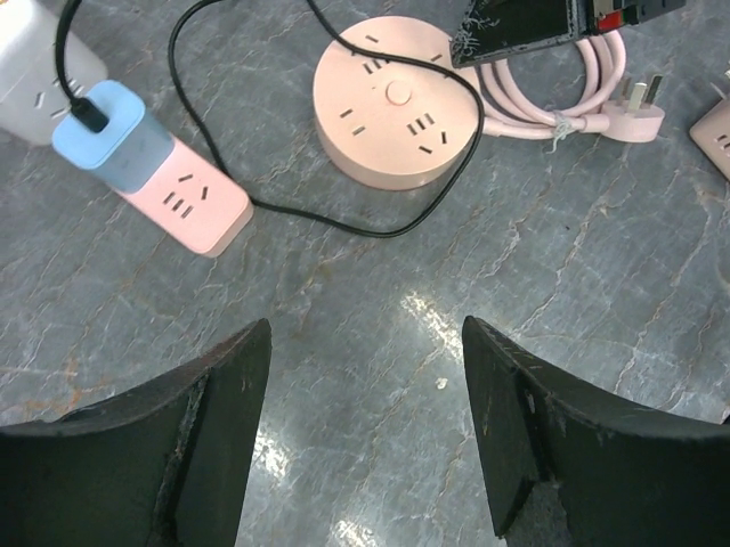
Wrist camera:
Looking through the camera, which side of the pink power strip does the white adapter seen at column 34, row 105 not sit on, right or left? right
Relative to the blue plug, is the camera's pointing error a leftward one? no
Where would the white adapter land, top or bottom, once the image is given a quarter-turn counterclockwise? bottom
If this photo were mirrored left to right, would the blue plug end up on the left half? no
